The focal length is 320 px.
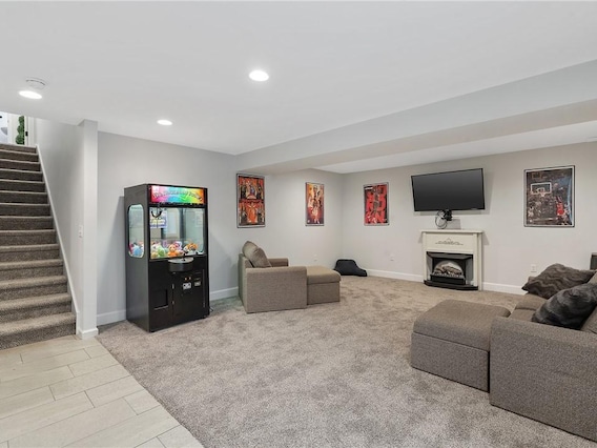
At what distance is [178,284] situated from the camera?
386 centimetres

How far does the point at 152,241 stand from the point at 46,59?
203 cm

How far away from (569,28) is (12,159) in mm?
7193

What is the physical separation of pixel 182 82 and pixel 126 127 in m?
1.64

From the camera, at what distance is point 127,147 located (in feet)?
13.6

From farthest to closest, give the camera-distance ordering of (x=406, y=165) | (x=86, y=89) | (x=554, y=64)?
1. (x=406, y=165)
2. (x=86, y=89)
3. (x=554, y=64)

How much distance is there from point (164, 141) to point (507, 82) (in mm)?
4007

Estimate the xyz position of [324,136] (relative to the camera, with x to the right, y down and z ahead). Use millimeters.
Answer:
(325, -1105, 3990)

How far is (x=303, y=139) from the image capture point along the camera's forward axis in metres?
4.25

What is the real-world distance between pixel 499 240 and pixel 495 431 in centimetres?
425

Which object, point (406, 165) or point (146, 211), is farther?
point (406, 165)

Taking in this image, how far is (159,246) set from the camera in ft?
12.4

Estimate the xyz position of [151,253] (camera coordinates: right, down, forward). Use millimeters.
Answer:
(-1680, 343, 3660)

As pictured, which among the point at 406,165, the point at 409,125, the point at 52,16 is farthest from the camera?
the point at 406,165

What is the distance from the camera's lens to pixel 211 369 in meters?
2.72

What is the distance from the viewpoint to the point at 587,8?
1666mm

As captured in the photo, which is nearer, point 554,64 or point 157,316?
point 554,64

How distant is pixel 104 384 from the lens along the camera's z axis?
253 centimetres

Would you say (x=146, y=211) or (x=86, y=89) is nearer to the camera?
(x=86, y=89)

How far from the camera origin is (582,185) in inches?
183

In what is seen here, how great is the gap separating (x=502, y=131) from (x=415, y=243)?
11.8 ft

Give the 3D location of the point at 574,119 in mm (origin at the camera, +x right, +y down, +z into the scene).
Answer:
(2325, -881, 2643)

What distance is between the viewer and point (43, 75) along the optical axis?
2433 millimetres
